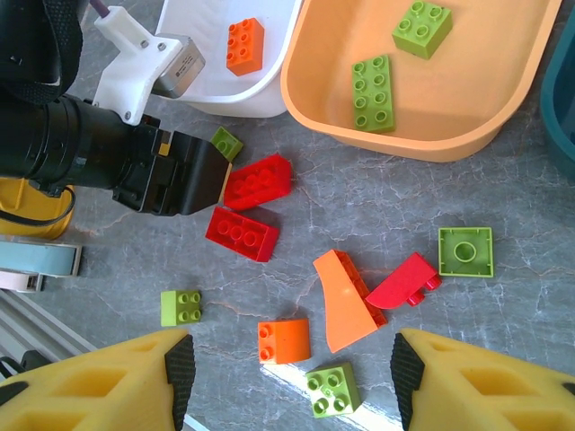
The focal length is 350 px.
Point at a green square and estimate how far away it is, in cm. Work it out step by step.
Position in the image: (465, 247)
Opposite edges: (466, 227), (466, 276)
Apparent size = 276 − 227 = 49 px
Physical size ≈ 3.2 cm
Depth = focal length × physical size ÷ apparent size = 350 × 3.2 ÷ 49 = 22.9 cm
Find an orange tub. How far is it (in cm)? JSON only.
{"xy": [455, 98], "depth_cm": 26.4}
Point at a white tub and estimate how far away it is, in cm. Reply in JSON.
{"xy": [236, 99], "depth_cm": 28.3}
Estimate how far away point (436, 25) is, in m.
0.26
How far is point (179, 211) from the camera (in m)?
0.27
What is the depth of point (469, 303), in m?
0.24
